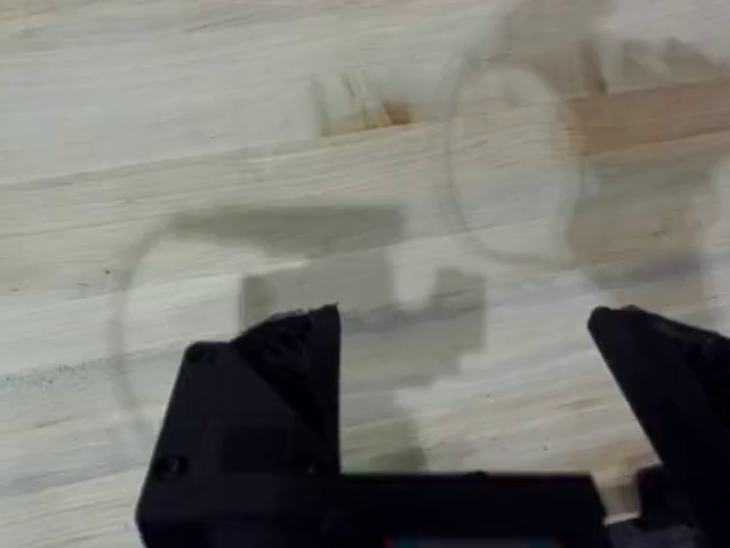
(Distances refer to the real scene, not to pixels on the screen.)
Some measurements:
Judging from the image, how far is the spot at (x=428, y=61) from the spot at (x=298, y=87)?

104 mm

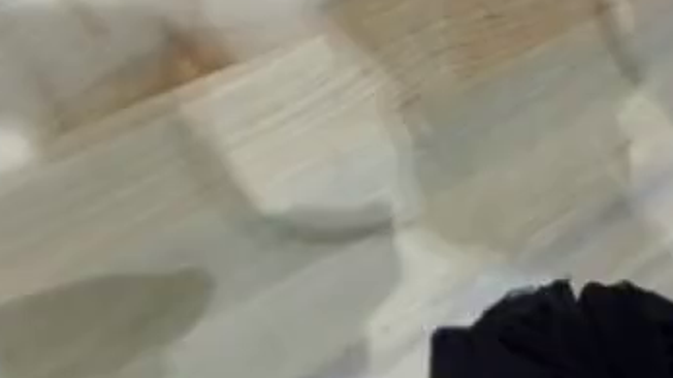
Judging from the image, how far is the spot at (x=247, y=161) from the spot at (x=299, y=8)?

68 mm

